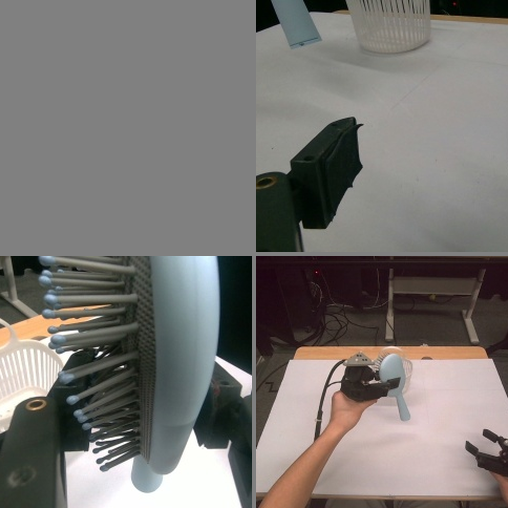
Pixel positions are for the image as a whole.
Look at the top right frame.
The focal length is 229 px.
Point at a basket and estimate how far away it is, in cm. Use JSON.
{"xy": [391, 23], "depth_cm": 31.4}
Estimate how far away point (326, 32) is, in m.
0.474
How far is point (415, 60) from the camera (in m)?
0.324
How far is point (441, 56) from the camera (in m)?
0.326
